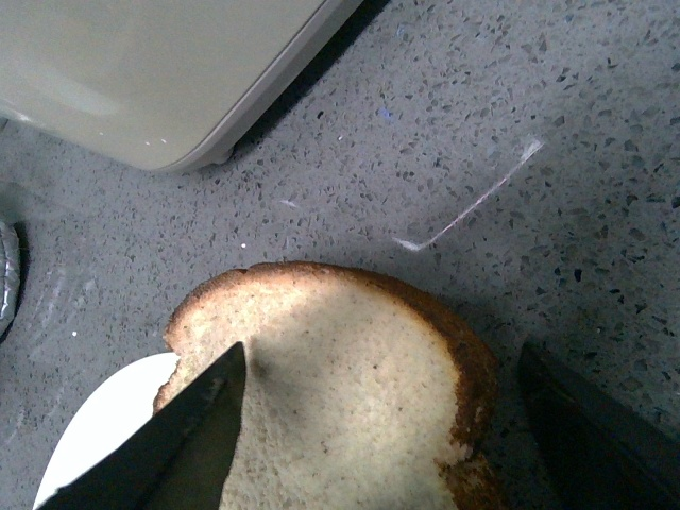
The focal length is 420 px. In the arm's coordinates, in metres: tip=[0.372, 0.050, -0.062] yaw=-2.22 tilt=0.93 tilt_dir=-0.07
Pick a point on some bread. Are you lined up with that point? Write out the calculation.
Bread: at (369, 397)
Spot straight below the gripper: (374, 354)
Offset right in the picture ≈ 0.007 m
Offset up in the picture ≈ -0.009 m
Picture right, in the arm's axes = (cos(yaw), sin(yaw)) = (cos(-2.22), sin(-2.22)) = (-0.605, -0.797)
Picture up, in the arm's axes = (-sin(yaw), cos(yaw)) = (0.797, -0.605)
Move = offset right · picture right + offset up · picture up = 0.007 · (-0.605, -0.797) + (-0.009) · (0.797, -0.605) = (-0.011, 0.000) m
Goal = tip + move = (0.372, 0.050) + (-0.011, 0.000) = (0.361, 0.050) m
Distance to move = √((-0.011)² + 0.000²) = 0.011 m
Lined up (within 0.02 m)? 0.011 < 0.02, so yes
